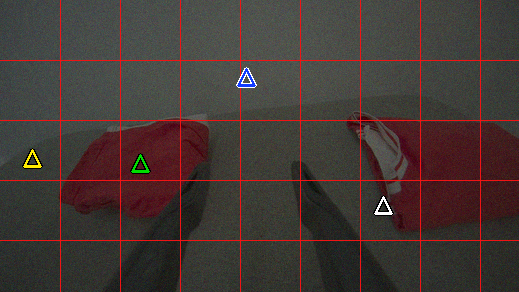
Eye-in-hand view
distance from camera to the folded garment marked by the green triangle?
10.1 in.
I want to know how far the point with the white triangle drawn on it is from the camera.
8.0 in.
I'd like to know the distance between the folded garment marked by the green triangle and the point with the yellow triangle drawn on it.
15.9 in.
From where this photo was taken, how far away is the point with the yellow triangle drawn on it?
17.0 in.
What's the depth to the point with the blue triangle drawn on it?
23.8 in.
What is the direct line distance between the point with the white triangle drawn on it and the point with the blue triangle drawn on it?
19.8 in.
